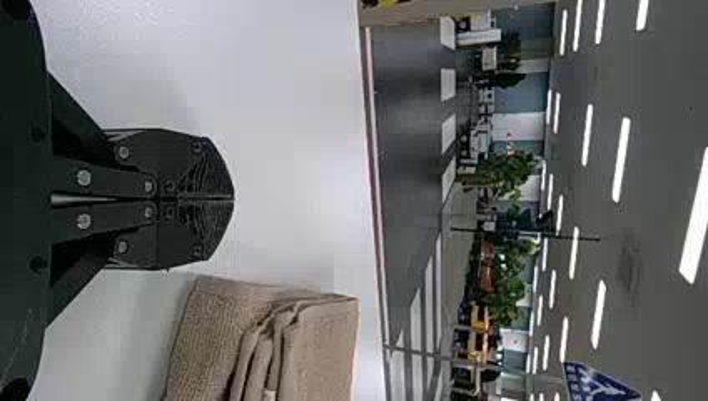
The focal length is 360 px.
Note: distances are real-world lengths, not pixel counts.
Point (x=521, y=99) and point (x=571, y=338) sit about 776.7 centimetres from each other.
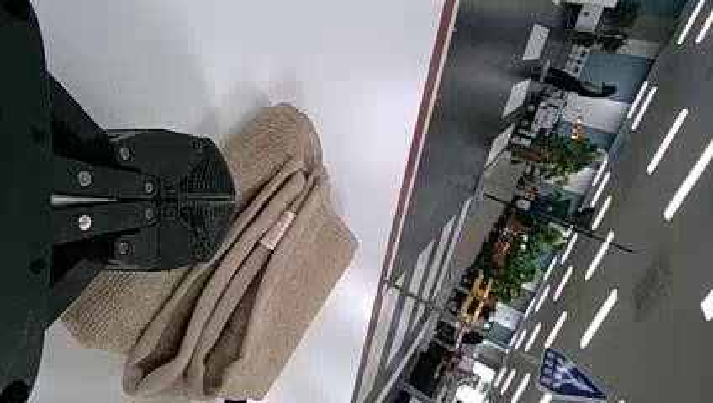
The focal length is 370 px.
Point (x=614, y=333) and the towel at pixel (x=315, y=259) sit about 630.8 centimetres from each other.
